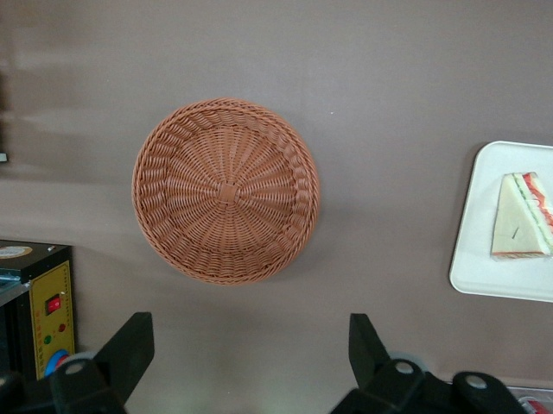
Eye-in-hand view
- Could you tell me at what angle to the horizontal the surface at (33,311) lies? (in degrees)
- 87°
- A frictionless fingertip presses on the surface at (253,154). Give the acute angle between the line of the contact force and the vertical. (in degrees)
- 2°
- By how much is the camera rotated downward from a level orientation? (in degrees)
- 79°
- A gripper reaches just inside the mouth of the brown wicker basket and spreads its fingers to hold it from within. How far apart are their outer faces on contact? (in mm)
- 275mm
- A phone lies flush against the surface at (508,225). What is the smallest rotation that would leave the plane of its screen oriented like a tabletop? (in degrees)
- 47°
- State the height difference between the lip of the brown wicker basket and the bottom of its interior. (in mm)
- 47mm
